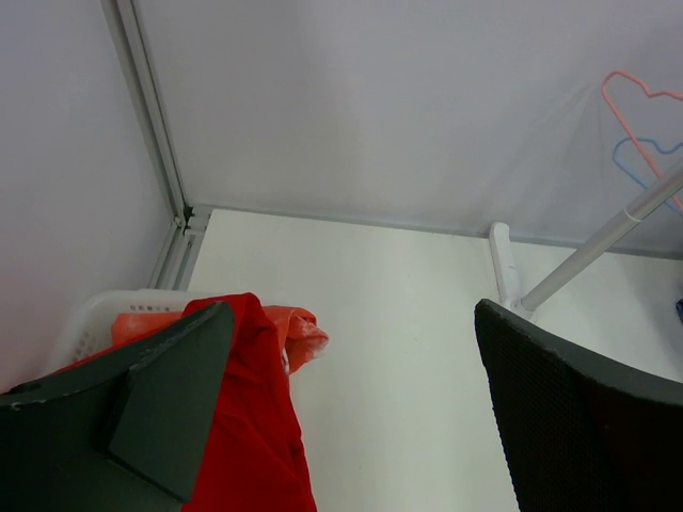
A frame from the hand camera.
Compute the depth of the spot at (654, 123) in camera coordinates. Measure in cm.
59.7 cm.
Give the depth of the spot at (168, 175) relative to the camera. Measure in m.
0.671 m.
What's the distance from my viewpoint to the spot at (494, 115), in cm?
59.3 cm.
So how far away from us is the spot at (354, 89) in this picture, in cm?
56.6 cm.
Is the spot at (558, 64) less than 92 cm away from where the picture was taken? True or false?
True.
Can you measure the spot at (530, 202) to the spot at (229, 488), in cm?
63.6 cm.
